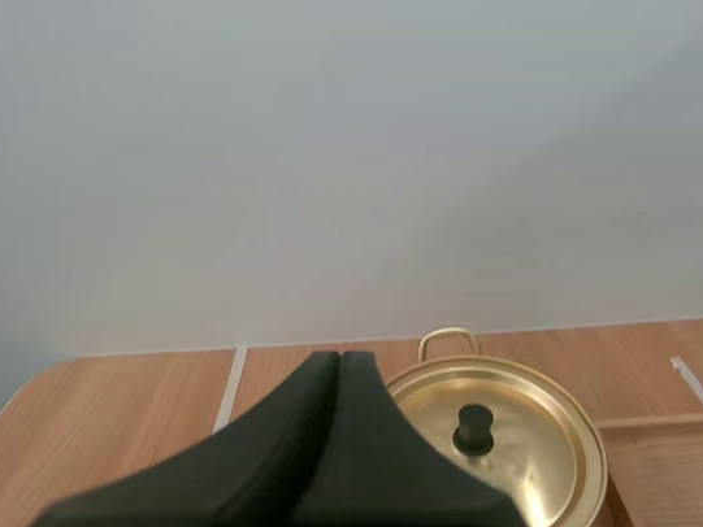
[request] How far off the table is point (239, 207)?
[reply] Roughly 17 cm
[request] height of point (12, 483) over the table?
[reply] Roughly 0 cm
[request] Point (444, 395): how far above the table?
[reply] Roughly 7 cm
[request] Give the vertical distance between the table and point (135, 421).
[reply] Roughly 0 cm
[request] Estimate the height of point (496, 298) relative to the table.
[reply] Roughly 5 cm
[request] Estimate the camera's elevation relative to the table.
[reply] Roughly 36 cm
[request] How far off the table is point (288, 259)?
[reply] Roughly 11 cm
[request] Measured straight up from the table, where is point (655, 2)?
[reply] Roughly 32 cm
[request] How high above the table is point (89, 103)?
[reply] Roughly 27 cm
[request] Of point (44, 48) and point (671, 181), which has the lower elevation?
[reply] Point (671, 181)
